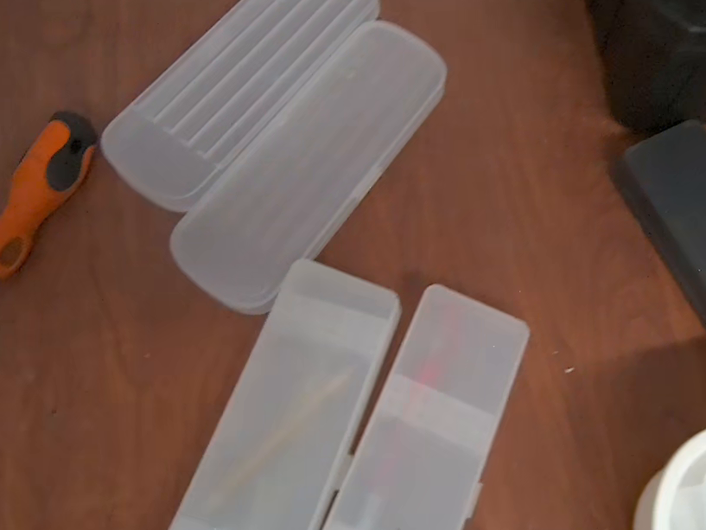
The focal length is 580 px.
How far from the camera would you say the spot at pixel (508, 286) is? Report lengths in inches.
14.6 inches
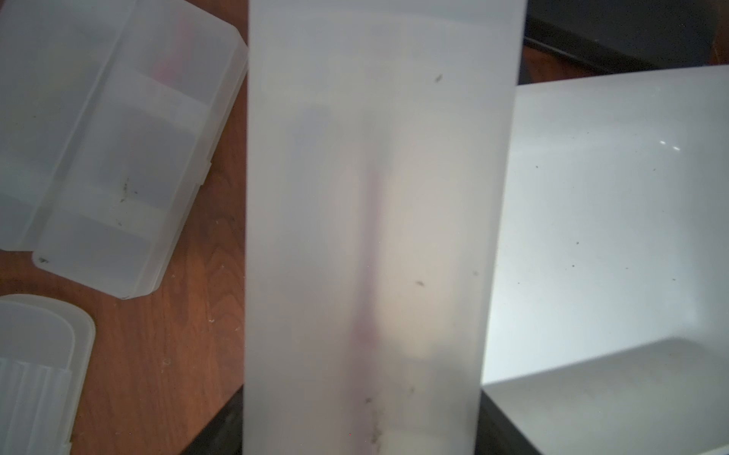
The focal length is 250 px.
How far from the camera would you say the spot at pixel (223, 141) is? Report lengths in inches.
8.2 inches
